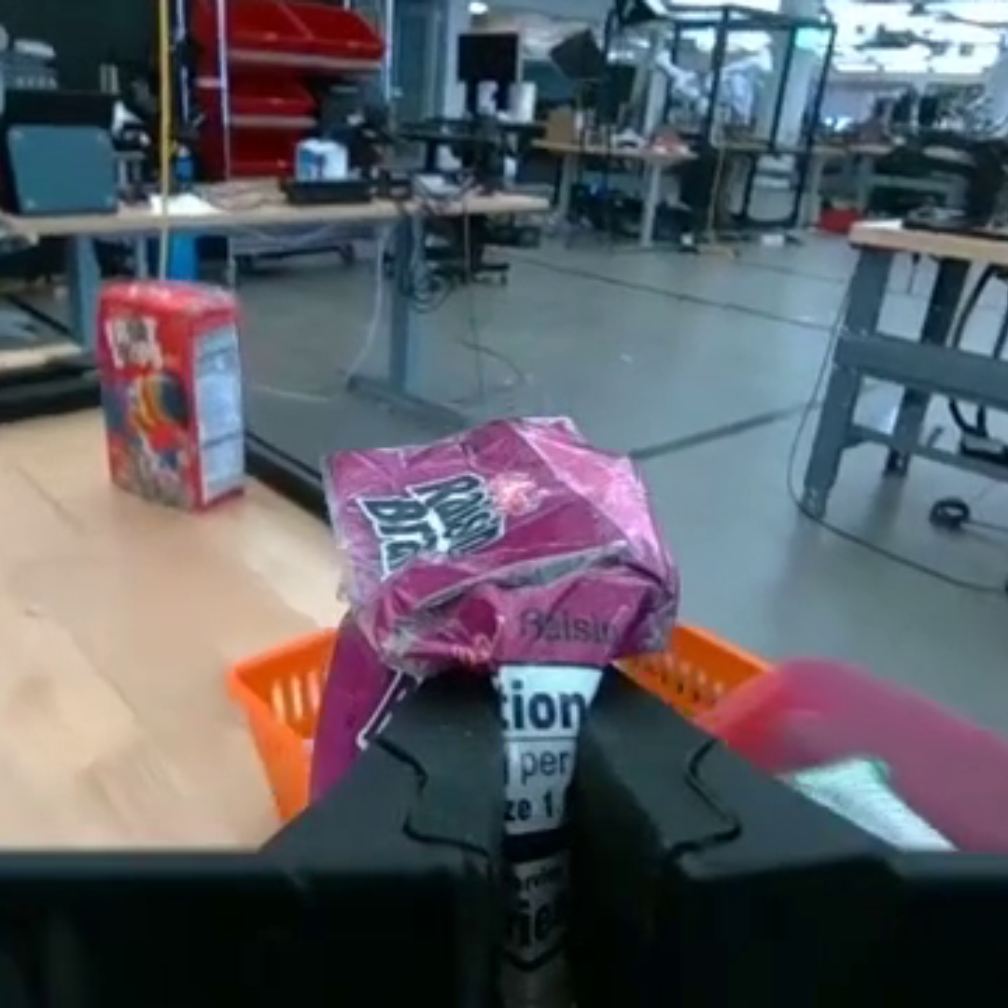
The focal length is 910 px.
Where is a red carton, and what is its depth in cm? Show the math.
Location: (169, 323)
Endpoints: (170, 281), (170, 502)
Size in pixels = 502 - 281 = 221 px
Physical size: about 12.5 cm
Distance = focal length * physical size / size in pixels = 910 * 12.5 / 221 = 51.5 cm
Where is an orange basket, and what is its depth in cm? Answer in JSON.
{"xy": [704, 667], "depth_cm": 32.2}
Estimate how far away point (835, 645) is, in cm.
200.8
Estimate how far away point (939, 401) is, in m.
2.814
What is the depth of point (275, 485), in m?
0.558
